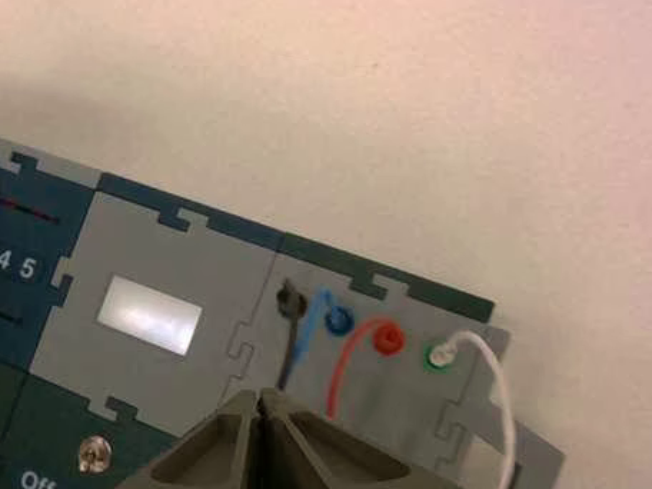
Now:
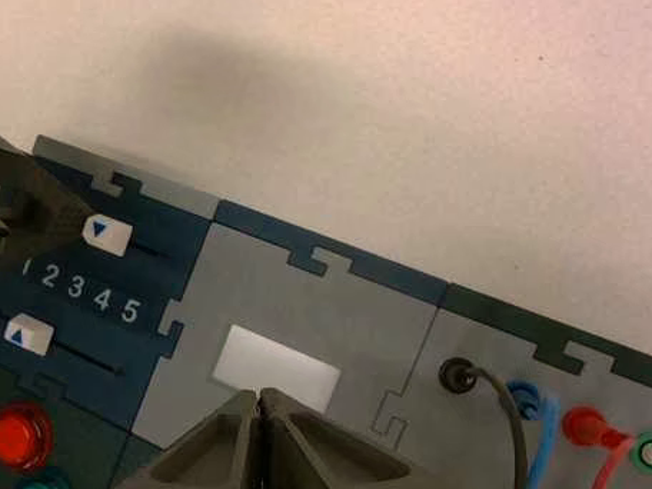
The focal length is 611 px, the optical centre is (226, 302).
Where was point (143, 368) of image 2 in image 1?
[39, 316]
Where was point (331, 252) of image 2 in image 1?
[192, 211]
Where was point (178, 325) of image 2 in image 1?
[67, 278]
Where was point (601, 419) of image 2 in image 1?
[398, 332]
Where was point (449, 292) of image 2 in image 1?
[285, 239]
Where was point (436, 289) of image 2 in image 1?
[275, 238]
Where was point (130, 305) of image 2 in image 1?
[27, 263]
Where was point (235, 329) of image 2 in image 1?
[116, 279]
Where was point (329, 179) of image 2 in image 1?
[208, 165]
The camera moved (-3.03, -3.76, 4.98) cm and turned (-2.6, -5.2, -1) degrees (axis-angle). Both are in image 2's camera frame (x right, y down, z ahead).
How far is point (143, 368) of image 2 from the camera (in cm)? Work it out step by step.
Same point in image 1: (39, 316)
Lens distortion: small
Corrected for the turn = (39, 316) rotated by (2.6, 5.2, 1) degrees = (98, 286)
Shift in y = 286 - 368 = -82 px
Pixels from centre = 286 - 302 = -16 px
Depth = (focal length * move down - pixels from centre * move ahead) / shift = (611 * (-3.76) - (-16) * 4.98) / (-82) = (-2297.36 - (-79.68)) / (-82) = -2217.68 / (-82) = 27.0 cm
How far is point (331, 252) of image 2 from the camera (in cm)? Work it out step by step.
Same point in image 1: (192, 211)
Lens distortion: small
Corrected for the turn = (192, 211) rotated by (2.6, 5.2, 1) degrees = (249, 182)
Shift in x = 249 - 331 = -82 px
Pixels from centre = 249 - 226 = 23 px
Depth = (focal length * move right - pixels from centre * move ahead) / shift = (611 * (-3.03) - 23 * 4.98) / (-82) = (-1851.33 - 114.54) / (-82) = -1965.87 / (-82) = 24.0 cm
